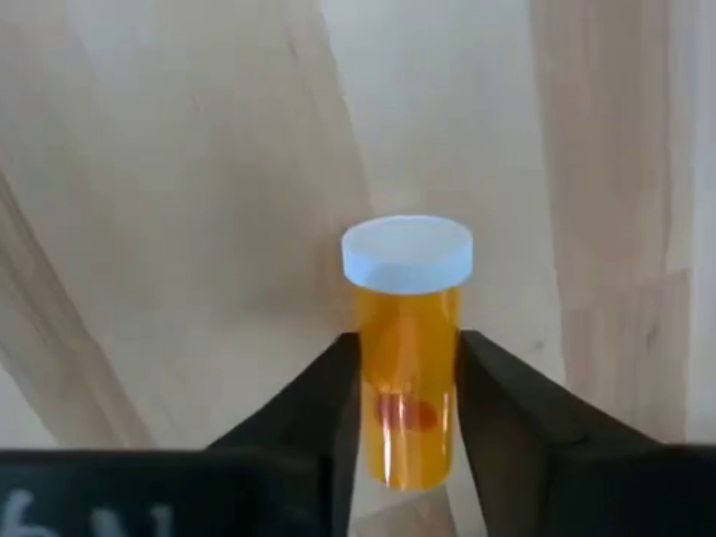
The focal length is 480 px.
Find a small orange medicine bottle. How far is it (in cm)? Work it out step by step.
Pixel: (406, 373)
Opposite edges: (407, 217), (407, 490)
Size in pixels = 490 − 217 = 273 px
Physical size ≈ 6.1 cm
Distance = focal length × physical size ÷ size in pixels = 480 × 6.1 ÷ 273 = 10.7 cm
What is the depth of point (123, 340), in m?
0.106
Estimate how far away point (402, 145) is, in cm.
10.5
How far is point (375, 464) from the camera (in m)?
0.109
